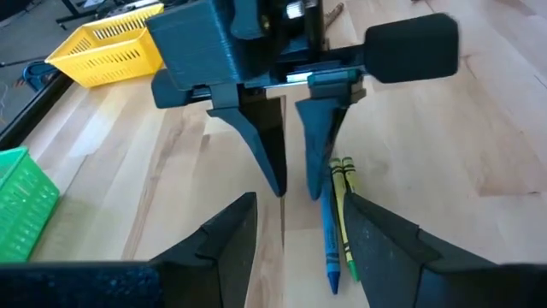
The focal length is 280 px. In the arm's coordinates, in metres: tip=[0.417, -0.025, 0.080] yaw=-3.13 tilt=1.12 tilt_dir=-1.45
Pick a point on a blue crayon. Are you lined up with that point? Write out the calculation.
Blue crayon: at (329, 227)
Where the gripper would land if lowered vertically: (323, 280)
Offset right in the picture ~ 0.008 m
Offset up in the picture ~ 0.031 m
Picture right, in the arm's axes = (cos(yaw), sin(yaw)) = (cos(-3.13), sin(-3.13)) = (-1.000, -0.012)
Picture up, in the arm's axes = (-sin(yaw), cos(yaw)) = (0.012, -1.000)
Move = offset right * picture right + offset up * picture up = 0.008 * (-1.000, -0.012) + 0.031 * (0.012, -1.000) = (-0.008, -0.031) m
Target = tip + move = (0.417, -0.025) + (-0.008, -0.031) = (0.409, -0.056) m
Length of the move = sqrt((-0.008)**2 + (-0.031)**2) = 0.032 m
Lined up (within 0.02 m)? 0.032 >= 0.02, so no
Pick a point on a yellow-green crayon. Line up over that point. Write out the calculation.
Yellow-green crayon: at (337, 170)
Where the gripper would land if lowered vertically: (323, 280)
Offset right in the picture ~ 0.020 m
Offset up in the picture ~ 0.076 m
Picture right, in the arm's axes = (cos(yaw), sin(yaw)) = (cos(-3.13), sin(-3.13)) = (-1.000, -0.012)
Picture up, in the arm's axes = (-sin(yaw), cos(yaw)) = (0.012, -1.000)
Move = offset right * picture right + offset up * picture up = 0.020 * (-1.000, -0.012) + 0.076 * (0.012, -1.000) = (-0.019, -0.076) m
Target = tip + move = (0.417, -0.025) + (-0.019, -0.076) = (0.398, -0.101) m
Length of the move = sqrt((-0.019)**2 + (-0.076)**2) = 0.078 m
Lined up before the move (within 0.02 m)? 0.078 >= 0.02, so no
